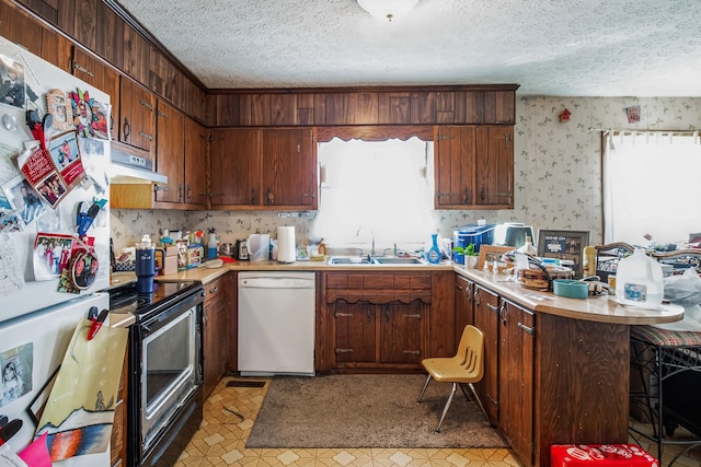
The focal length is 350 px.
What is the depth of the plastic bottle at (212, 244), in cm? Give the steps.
Edges: (211, 228), (212, 259)
Real span ≈ 29.3 cm
Span in pixels = √((212 - 211)² + (259 - 228)²) = 31 px
Distance = focal length · real span / span in pixels = 350 · 29.3 / 31 = 330.8 cm
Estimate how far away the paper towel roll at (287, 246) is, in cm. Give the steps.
Edges: (286, 225), (286, 263)
Real span ≈ 32.3 cm
Span in pixels = 263 - 225 = 38 px
Distance = focal length · real span / span in pixels = 350 · 32.3 / 38 = 297.5 cm
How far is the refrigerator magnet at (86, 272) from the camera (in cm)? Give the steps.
Edges: (84, 248), (84, 290)
Real span ≈ 12.4 cm
Span in pixels = 290 - 248 = 42 px
Distance = focal length · real span / span in pixels = 350 · 12.4 / 42 = 103.3 cm
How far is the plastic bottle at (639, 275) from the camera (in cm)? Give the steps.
Edges: (639, 249), (639, 307)
Real span ≈ 27.5 cm
Span in pixels = 307 - 249 = 58 px
Distance = focal length · real span / span in pixels = 350 · 27.5 / 58 = 165.9 cm
